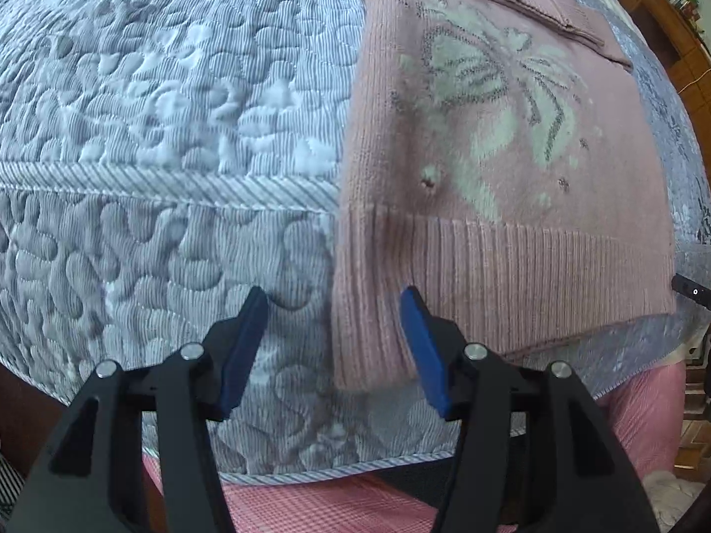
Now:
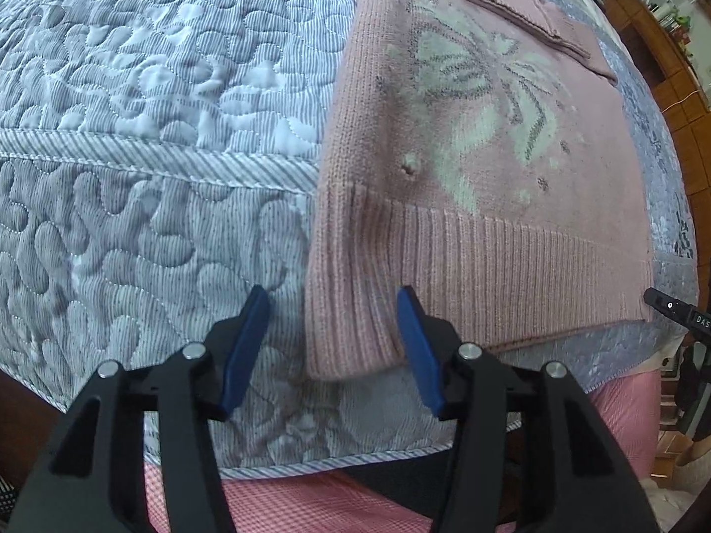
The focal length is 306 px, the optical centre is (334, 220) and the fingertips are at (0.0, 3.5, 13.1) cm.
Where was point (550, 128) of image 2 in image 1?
[568, 125]
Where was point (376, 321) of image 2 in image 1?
[400, 336]
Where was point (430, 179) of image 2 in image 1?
[450, 190]
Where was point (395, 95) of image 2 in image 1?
[411, 108]
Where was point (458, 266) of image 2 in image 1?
[481, 274]
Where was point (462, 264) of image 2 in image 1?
[485, 273]
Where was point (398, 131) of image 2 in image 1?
[416, 145]
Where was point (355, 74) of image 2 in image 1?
[370, 92]
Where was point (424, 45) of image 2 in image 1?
[437, 51]
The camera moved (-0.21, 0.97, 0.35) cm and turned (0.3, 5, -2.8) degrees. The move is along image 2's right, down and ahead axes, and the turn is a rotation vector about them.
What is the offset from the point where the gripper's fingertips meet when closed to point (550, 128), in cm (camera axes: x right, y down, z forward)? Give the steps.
Match in image 1: (568, 125)
Lens distortion: too large to triangulate
Depth by eye ≈ 21.7 cm
Right of the camera ≈ 19.5 cm
Down from the camera ≈ -8.3 cm
From the fingertips = (right, down, depth) - fingertips = (19.5, -8.3, 21.7) - (0.0, 3.5, 13.1) = (19.5, -11.8, 8.6) cm
Between the fingers? no
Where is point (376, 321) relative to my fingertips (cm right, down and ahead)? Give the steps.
Match in image 1: (400, 336)
Lens distortion: too large to triangulate
Depth by eye ≈ 12.2 cm
Right of the camera ≈ 1.8 cm
Down from the camera ≈ 4.2 cm
From the fingertips = (right, down, depth) - fingertips = (1.8, 4.2, 12.2) - (0.0, 3.5, 13.1) = (1.8, 0.7, -0.9) cm
Between the fingers? yes
